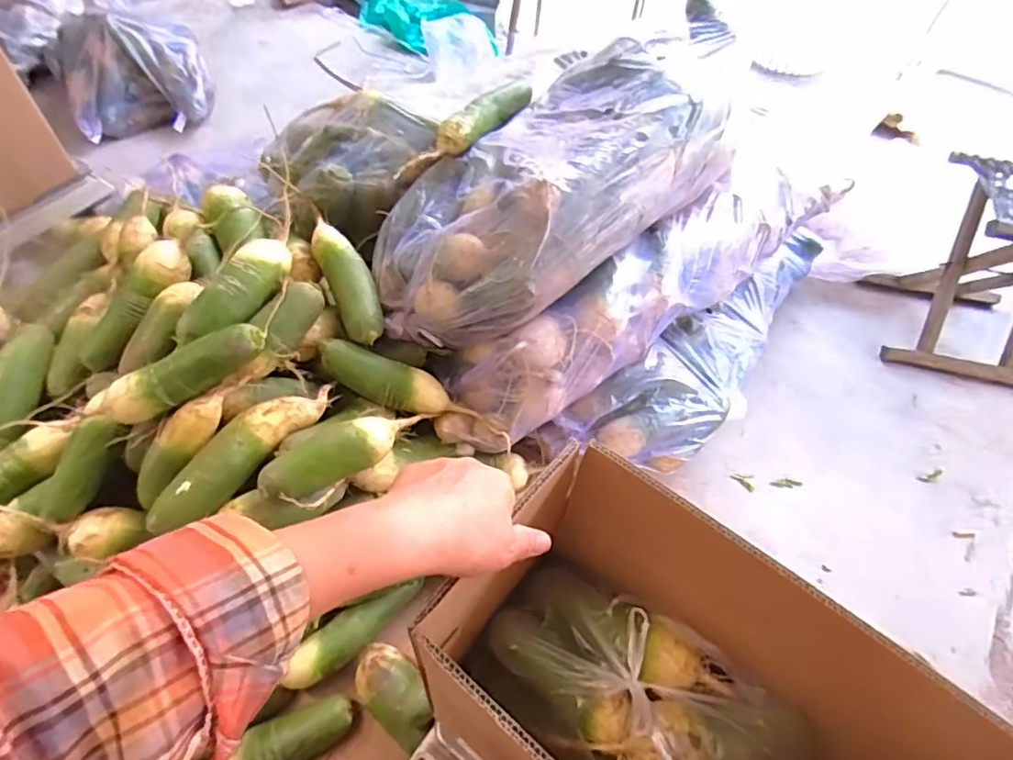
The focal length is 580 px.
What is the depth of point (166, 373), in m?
0.62
